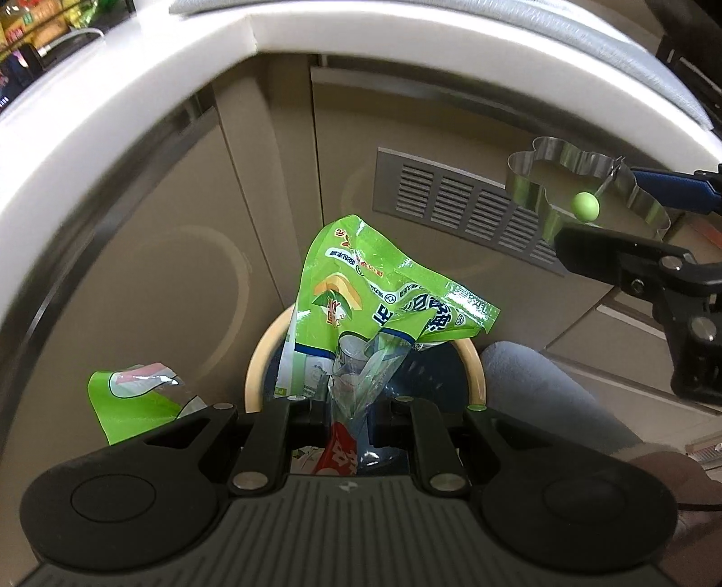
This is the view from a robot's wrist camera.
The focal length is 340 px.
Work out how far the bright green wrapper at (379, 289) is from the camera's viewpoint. 0.163 m
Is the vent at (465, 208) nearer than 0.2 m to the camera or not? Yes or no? no
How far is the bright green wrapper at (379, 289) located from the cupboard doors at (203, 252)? 0.189 m
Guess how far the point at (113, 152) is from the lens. 0.139 m
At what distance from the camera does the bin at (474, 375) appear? 0.370 m
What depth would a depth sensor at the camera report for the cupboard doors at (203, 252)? 0.275 m
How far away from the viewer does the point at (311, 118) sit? 0.287 m
